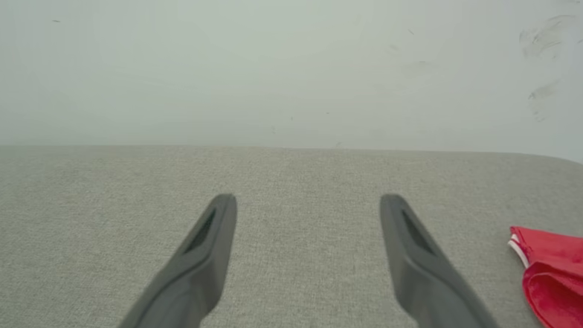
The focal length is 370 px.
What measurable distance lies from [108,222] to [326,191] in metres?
0.229

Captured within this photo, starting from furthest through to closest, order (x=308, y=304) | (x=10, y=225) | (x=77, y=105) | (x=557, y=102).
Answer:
(x=77, y=105) → (x=557, y=102) → (x=10, y=225) → (x=308, y=304)

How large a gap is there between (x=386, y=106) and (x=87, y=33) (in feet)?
1.829

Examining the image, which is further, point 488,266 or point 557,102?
point 557,102

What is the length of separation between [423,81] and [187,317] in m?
0.631

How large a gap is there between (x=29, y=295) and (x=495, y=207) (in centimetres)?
43.6

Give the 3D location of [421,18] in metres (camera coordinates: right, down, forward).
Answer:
(0.207, -0.233, 0.581)

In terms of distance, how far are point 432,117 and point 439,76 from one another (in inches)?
2.98

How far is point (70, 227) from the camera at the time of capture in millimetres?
369

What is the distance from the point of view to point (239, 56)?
0.654m

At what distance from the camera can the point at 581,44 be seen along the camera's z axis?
559 millimetres

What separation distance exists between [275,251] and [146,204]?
0.546 feet

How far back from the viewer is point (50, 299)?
0.951 ft

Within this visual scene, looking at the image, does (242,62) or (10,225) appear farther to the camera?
(242,62)

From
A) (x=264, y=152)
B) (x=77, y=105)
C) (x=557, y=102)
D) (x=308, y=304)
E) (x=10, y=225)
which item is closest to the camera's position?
(x=308, y=304)

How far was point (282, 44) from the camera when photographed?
632mm

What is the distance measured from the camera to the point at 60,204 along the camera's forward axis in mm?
408

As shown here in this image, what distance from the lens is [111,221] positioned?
0.373 meters

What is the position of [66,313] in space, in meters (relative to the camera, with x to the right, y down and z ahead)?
(-0.175, 0.116, 0.277)

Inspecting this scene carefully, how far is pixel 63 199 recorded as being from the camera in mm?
416

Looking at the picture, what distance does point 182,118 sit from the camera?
727mm

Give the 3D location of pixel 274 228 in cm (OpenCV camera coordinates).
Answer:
(-1.6, 6.2, 34.6)
